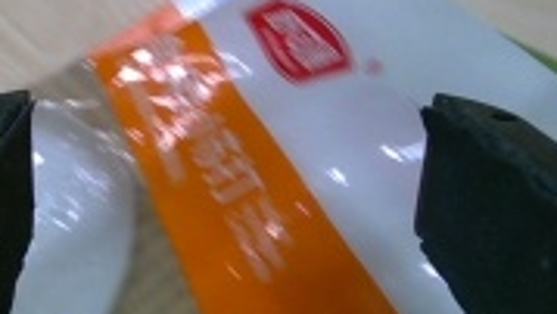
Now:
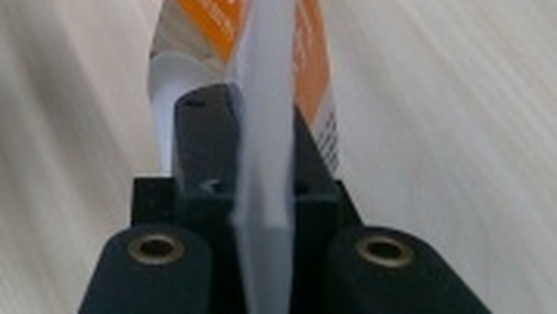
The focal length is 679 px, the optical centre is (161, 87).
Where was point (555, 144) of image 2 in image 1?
out of view
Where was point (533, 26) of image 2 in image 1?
out of view
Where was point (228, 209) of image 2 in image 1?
on the gripper
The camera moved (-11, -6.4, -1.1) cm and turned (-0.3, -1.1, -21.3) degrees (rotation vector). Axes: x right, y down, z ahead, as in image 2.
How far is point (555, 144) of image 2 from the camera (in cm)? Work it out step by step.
Same point in image 1: out of view, so can't triangulate
Estimated depth: about 26.5 cm
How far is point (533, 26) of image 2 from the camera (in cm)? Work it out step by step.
Same point in image 1: out of view, so can't triangulate
Estimated depth: about 29.1 cm
